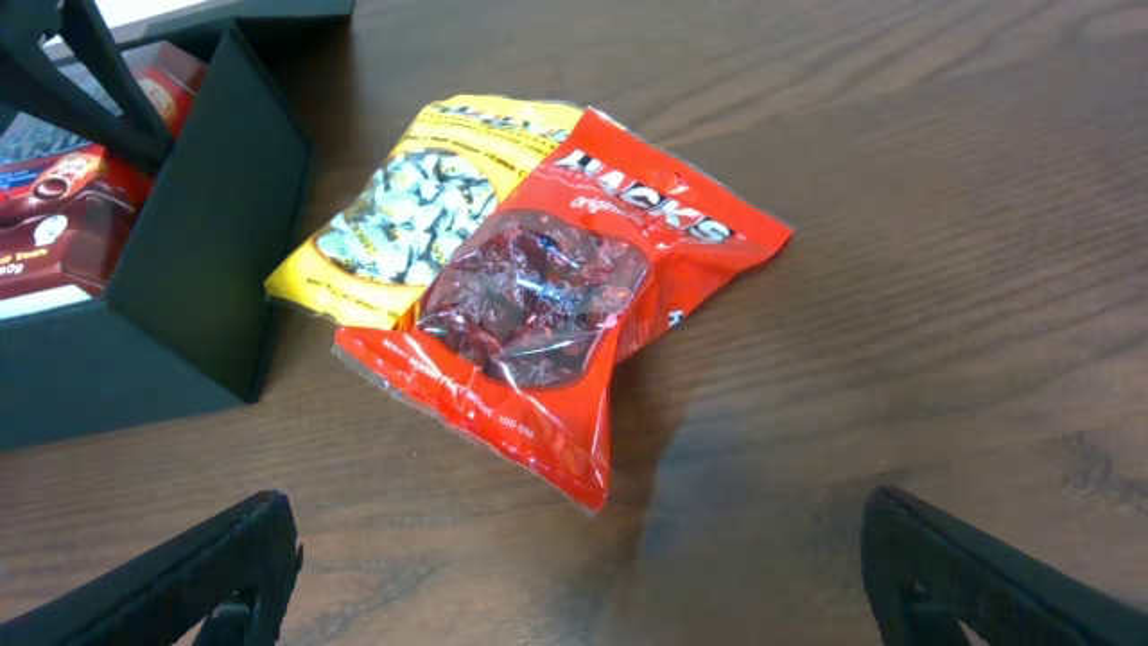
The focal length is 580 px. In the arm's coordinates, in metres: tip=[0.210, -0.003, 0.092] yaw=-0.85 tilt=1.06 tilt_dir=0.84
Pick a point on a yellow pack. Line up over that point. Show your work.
Yellow pack: at (476, 142)
Going straight down, the gripper lands at: (636, 627)
Error right in the image ≈ -0.064 m
Error up in the image ≈ 0.211 m
Image right, in the arm's axes = (cos(yaw), sin(yaw)) = (cos(-0.85), sin(-0.85)) = (0.660, -0.751)
Image up, in the arm's axes = (-sin(yaw), cos(yaw)) = (0.751, 0.660)
Move = error right × image right + error up × image up = -0.064 × (0.660, -0.751) + 0.211 × (0.751, 0.660) = (0.116, 0.187) m
New position = tip + move = (0.210, -0.003) + (0.116, 0.187) = (0.326, 0.184) m
Length of the move = √(0.116² + 0.187²) = 0.220 m
Already lined up (within 0.02 m)? 0.220 ≥ 0.02, so no
